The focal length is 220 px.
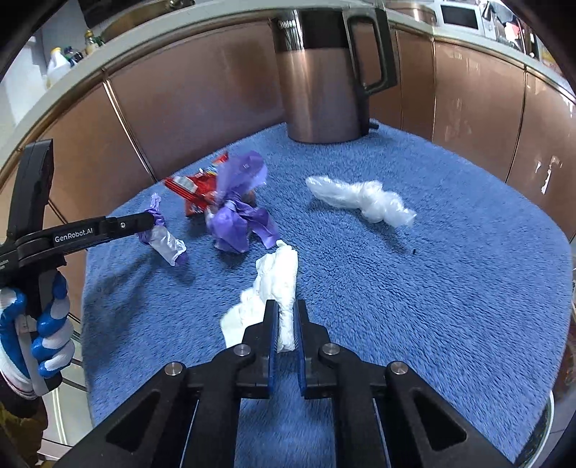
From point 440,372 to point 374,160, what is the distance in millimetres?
262

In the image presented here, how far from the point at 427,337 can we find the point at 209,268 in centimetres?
18.9

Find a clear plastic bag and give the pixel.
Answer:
(364, 201)

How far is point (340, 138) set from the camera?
31.6 cm

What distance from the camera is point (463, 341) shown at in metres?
0.106

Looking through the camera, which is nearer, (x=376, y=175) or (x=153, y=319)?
(x=153, y=319)

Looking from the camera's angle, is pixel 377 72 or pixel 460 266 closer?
pixel 460 266

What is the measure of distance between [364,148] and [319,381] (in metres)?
0.322

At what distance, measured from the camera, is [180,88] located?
316 mm

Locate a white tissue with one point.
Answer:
(277, 277)

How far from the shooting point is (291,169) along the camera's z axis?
0.284 metres

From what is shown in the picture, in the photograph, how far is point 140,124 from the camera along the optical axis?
12.57 inches

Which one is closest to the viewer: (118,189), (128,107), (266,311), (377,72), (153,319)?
(266,311)

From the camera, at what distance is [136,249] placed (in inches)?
9.64

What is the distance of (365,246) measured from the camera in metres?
0.178

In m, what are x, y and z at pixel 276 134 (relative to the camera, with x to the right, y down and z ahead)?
(-0.015, -0.222, 0.383)

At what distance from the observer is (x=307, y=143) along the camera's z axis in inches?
13.13

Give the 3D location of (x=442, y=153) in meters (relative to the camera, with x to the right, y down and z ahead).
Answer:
(0.249, -0.153, 0.258)

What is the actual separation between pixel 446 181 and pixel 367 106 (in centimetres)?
18.1
